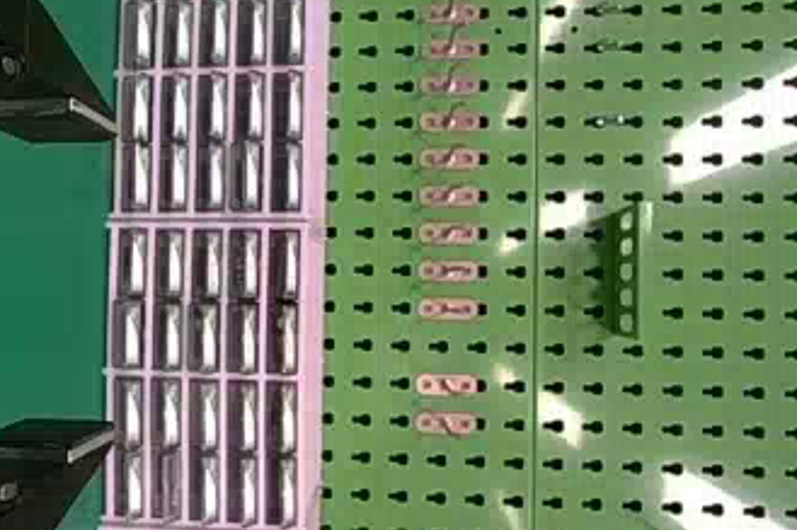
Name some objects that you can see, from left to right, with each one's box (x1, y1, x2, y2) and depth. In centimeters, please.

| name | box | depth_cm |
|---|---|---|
| pink pegboard hook | [414, 373, 480, 397] | 68.4 |
| pink pegboard hook | [414, 411, 477, 436] | 68.2 |
| green holder with holes | [594, 201, 654, 339] | 64.3 |

